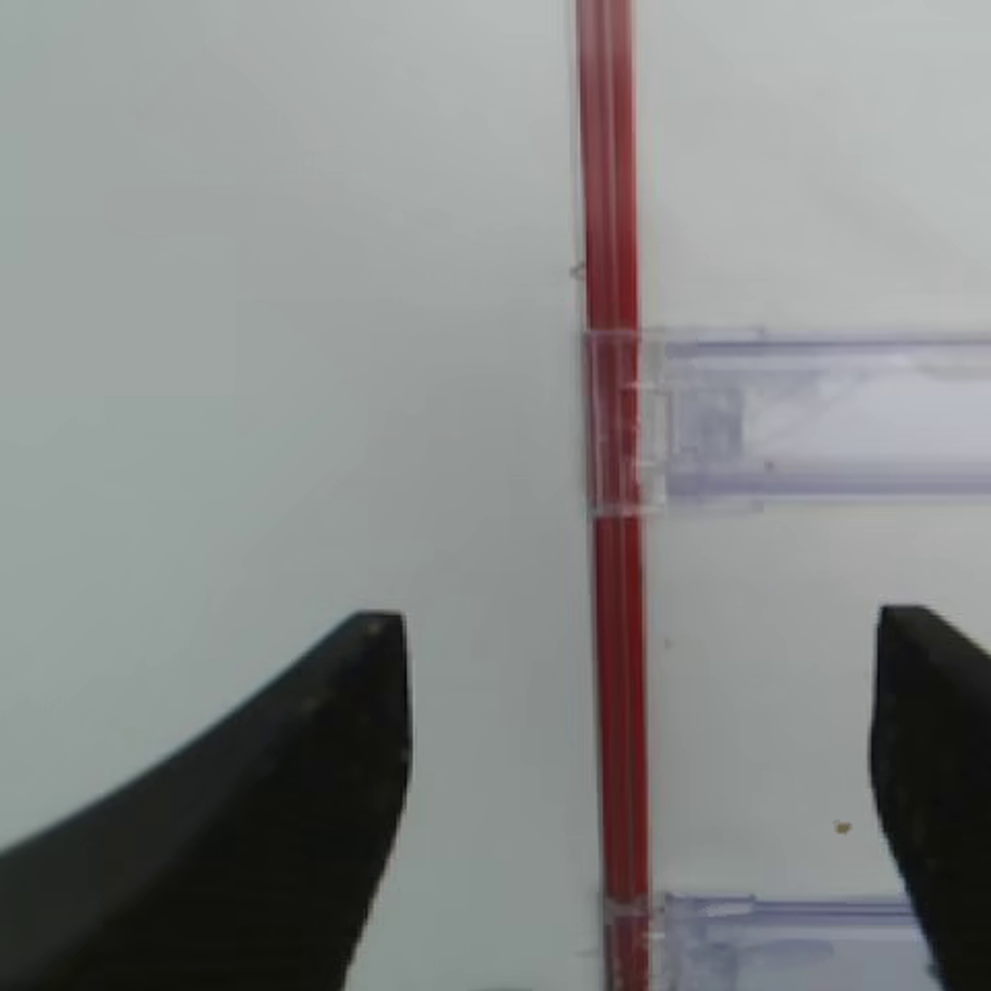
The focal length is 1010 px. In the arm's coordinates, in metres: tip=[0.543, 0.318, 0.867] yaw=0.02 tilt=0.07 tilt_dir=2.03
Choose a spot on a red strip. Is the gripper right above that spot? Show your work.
Red strip: pixel (628, 638)
Where the gripper would land: (648, 440)
Error right in the image ≈ -0.005 m
Error up in the image ≈ -0.047 m
Image right, in the arm's axes = (cos(yaw), sin(yaw)) = (cos(0.02), sin(0.02)) = (1.000, 0.020)
Image up, in the arm's axes = (-sin(yaw), cos(yaw)) = (-0.020, 1.000)
Move = error right * image right + error up * image up = -0.005 * (1.000, 0.020) + (-0.047) * (-0.020, 1.000) = (-0.004, -0.047) m
Target = tip + move = (0.543, 0.318) + (-0.004, -0.047) = (0.539, 0.271) m
Distance to move = sqrt((-0.004)^2 + (-0.047)^2) = 0.047 m
Lined up (within 0.02 m)? 0.047 >= 0.02, so no
